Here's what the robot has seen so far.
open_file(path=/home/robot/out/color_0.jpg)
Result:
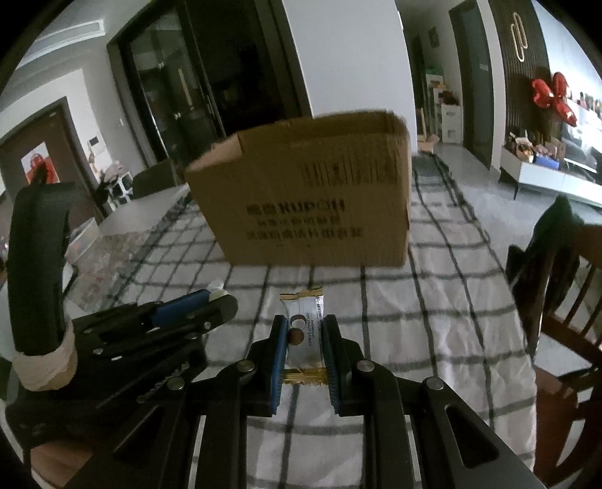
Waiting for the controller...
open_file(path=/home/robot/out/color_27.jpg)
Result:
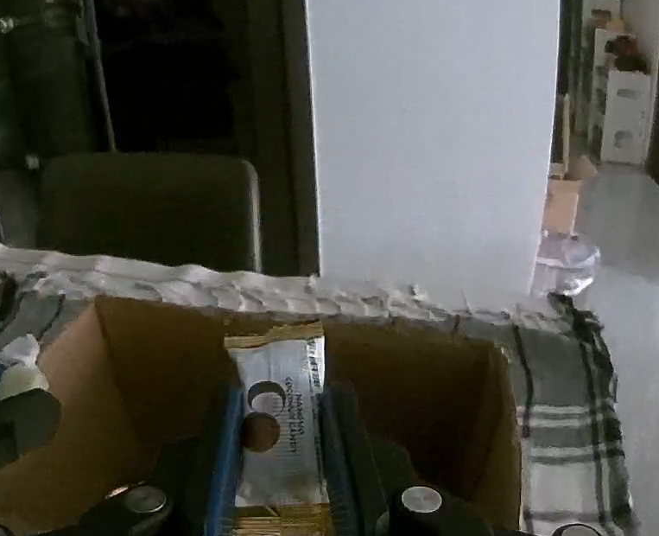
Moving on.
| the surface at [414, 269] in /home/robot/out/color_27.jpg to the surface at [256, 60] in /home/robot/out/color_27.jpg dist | 72.0cm |
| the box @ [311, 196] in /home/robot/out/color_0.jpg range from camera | 20.8cm |
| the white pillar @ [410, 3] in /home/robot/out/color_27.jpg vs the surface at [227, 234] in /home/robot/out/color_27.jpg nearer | the surface at [227, 234] in /home/robot/out/color_27.jpg |
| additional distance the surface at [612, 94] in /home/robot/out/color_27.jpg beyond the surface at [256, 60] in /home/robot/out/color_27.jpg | 144.3cm |
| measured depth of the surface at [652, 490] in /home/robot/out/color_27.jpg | 107.4cm |
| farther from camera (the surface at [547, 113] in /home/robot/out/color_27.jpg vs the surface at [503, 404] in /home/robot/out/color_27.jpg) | the surface at [547, 113] in /home/robot/out/color_27.jpg |
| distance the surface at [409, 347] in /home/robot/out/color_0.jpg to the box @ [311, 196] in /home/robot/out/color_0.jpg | 16.3cm |
